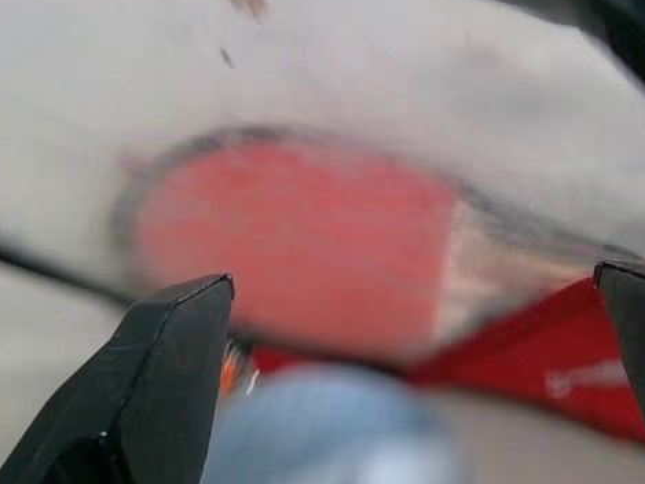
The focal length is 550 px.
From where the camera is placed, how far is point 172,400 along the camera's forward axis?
77 millimetres

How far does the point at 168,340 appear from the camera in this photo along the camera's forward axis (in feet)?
0.254

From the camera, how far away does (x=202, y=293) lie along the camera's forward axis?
0.308 ft

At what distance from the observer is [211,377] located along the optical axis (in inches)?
3.76

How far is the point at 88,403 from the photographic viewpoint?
6.5 cm

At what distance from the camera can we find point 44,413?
0.215 ft

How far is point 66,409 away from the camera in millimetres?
65

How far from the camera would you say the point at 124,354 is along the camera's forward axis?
73 millimetres

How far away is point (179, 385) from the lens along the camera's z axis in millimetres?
80

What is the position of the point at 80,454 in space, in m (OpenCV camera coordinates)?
(-0.026, 0.023, 0.061)
